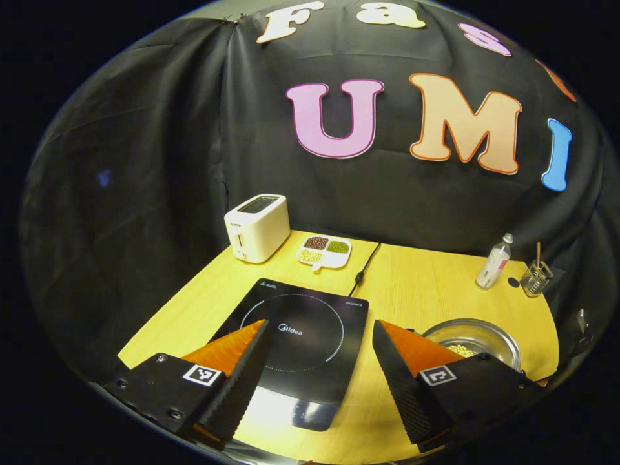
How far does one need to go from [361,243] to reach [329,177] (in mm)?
261

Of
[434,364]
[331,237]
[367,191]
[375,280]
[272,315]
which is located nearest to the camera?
[434,364]

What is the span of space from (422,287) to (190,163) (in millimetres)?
866

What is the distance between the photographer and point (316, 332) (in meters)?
0.335

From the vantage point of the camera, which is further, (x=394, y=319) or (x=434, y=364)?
(x=394, y=319)

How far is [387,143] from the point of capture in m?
0.484

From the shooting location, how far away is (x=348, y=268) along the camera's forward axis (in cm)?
55.4

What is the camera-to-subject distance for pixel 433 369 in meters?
0.061

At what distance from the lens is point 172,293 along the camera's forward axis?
607 mm

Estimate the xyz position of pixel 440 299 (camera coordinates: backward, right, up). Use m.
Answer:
(-0.408, 0.320, -0.188)

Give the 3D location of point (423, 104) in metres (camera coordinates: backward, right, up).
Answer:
(-0.368, 0.278, 0.374)

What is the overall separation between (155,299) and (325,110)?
2.891 ft

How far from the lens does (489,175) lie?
38.9 centimetres

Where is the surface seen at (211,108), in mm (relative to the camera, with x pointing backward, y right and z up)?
(-595, -390, 543)

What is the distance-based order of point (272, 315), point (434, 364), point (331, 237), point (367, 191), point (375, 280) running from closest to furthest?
point (434, 364)
point (272, 315)
point (375, 280)
point (367, 191)
point (331, 237)

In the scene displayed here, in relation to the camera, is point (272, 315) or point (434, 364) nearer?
point (434, 364)

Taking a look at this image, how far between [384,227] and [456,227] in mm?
234

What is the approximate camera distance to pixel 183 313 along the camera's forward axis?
1.348 ft

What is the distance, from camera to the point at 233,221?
1.700 feet

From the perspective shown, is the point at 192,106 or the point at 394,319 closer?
the point at 394,319

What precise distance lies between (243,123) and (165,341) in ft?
2.577

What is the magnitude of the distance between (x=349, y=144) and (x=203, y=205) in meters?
0.580

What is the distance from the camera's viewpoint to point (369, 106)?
1.459 feet
